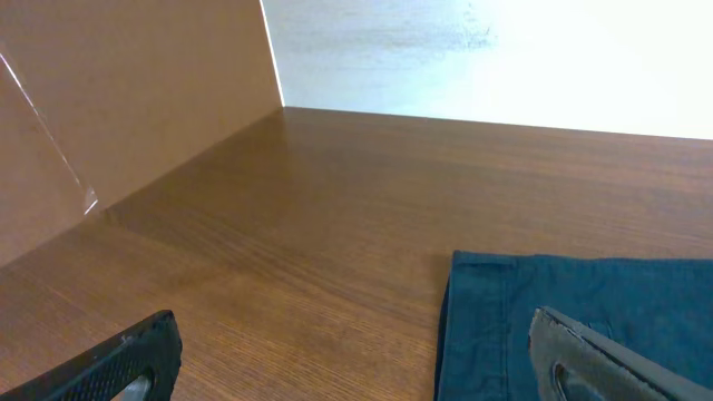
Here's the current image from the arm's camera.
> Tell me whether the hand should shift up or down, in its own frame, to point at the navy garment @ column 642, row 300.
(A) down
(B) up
A
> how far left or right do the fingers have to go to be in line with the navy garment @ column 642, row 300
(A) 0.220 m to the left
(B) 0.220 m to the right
B
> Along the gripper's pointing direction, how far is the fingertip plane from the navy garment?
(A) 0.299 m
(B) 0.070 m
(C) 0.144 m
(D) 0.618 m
C
